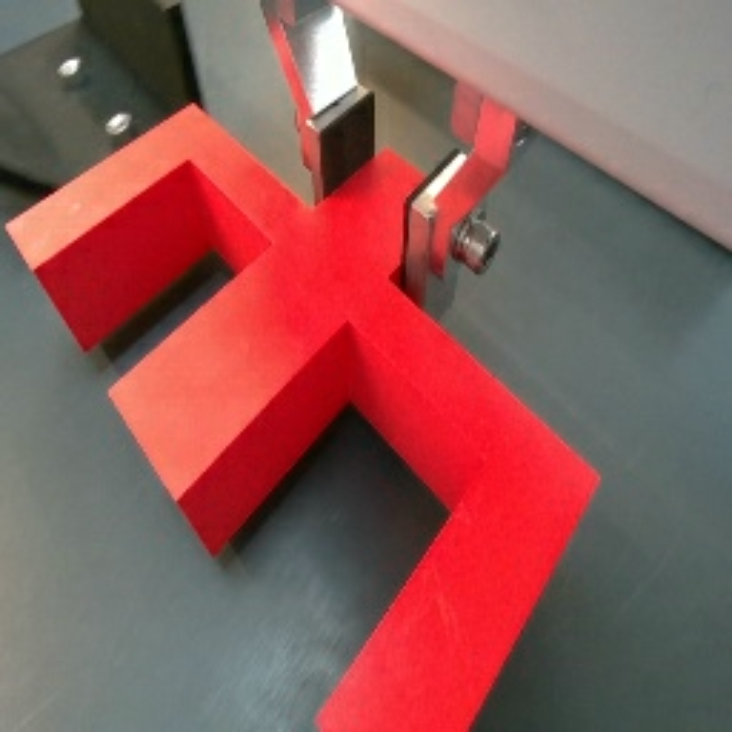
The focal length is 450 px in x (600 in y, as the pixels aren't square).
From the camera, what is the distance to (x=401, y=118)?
0.22 meters

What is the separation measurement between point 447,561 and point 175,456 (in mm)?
67

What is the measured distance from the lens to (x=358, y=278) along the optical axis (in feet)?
0.44

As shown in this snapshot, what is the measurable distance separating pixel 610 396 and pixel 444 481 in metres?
0.07

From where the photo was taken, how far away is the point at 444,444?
118mm

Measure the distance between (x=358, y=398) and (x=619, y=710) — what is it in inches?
3.67

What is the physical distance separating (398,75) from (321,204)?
12.3 cm

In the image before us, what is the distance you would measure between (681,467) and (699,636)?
39 millimetres

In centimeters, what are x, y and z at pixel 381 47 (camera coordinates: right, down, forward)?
(1.3, -13.5, 25.0)

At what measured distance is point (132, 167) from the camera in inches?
6.12

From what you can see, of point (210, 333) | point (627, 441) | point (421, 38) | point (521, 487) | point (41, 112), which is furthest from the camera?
point (41, 112)

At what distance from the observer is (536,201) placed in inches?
7.68

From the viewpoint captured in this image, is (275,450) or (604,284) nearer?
(275,450)

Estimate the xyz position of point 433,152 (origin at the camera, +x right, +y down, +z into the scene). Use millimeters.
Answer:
(35, -75, 210)

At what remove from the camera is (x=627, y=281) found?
0.575 ft

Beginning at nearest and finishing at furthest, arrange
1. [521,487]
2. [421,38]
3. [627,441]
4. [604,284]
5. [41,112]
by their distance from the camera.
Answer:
[421,38], [521,487], [627,441], [604,284], [41,112]

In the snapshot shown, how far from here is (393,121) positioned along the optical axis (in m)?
0.22

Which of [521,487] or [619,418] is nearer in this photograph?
[521,487]

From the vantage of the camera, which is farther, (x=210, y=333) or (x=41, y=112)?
(x=41, y=112)

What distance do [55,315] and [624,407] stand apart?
0.679ft

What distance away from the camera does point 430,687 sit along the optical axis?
8.7 centimetres

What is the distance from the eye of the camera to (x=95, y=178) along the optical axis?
0.15 m

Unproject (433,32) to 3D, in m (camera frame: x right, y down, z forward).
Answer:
(0.013, -0.043, 0.076)
